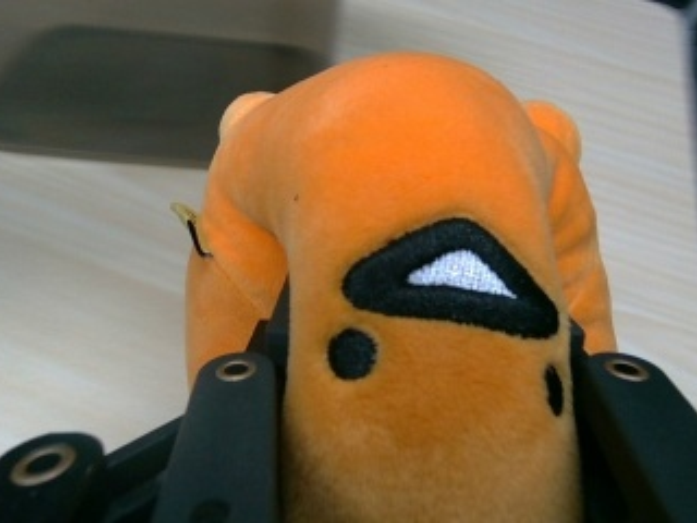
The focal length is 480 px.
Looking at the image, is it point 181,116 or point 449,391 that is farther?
point 181,116

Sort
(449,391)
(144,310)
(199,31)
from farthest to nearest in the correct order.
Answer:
(144,310) > (199,31) > (449,391)

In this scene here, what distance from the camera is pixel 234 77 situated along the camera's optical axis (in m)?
0.202

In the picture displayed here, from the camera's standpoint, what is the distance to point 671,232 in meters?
0.250

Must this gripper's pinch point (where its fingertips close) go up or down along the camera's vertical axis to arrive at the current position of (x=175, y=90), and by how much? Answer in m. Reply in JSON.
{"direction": "up", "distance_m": 0.082}

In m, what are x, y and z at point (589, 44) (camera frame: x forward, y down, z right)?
(0.357, -0.167, 0.185)

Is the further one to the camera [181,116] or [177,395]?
[181,116]

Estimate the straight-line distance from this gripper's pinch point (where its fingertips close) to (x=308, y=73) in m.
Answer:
0.130

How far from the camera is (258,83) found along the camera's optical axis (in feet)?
0.669

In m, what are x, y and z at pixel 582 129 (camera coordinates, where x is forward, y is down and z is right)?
(0.295, -0.084, 0.148)

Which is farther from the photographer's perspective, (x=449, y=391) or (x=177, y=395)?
(x=177, y=395)

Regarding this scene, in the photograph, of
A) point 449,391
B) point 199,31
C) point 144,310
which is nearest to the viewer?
point 449,391

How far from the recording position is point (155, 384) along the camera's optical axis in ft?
0.611

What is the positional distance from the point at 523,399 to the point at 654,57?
398 millimetres

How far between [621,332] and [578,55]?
0.234 m

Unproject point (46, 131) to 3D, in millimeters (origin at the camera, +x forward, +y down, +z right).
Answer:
(235, -64, -149)

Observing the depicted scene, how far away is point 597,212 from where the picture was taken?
25.5cm

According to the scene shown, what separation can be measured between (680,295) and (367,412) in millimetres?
230

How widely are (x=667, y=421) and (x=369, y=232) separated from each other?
47mm

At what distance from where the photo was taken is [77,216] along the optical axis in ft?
0.753

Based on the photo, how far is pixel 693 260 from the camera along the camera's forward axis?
9.44 inches

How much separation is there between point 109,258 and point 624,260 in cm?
25.0

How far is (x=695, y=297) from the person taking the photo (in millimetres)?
226

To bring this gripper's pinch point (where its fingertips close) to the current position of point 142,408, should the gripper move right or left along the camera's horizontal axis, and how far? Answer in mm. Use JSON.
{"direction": "left", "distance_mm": 90}

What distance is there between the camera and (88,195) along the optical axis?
23.8cm

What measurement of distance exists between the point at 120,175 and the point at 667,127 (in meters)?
0.335

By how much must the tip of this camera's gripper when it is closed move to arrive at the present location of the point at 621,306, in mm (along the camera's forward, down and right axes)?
(108, 15, 118)
